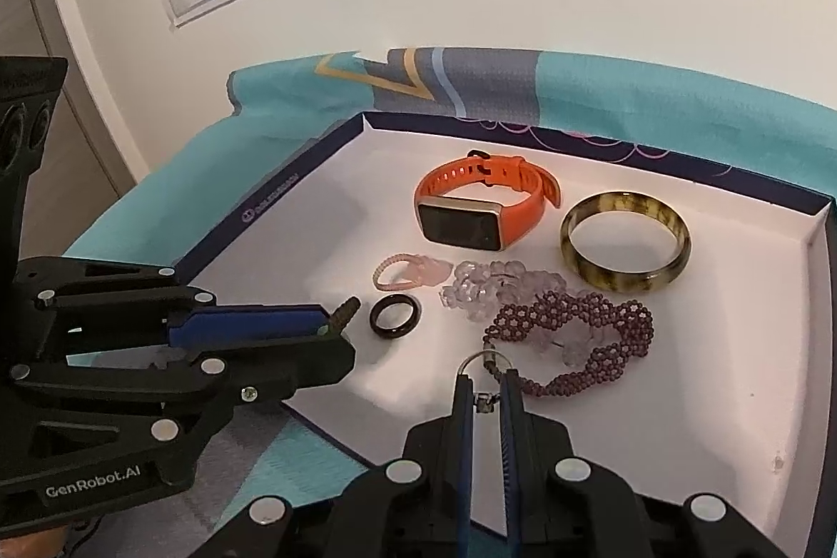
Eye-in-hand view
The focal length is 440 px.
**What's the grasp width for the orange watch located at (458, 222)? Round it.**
To fit around the orange watch located at (458, 222), the fingers should spread 3 in.

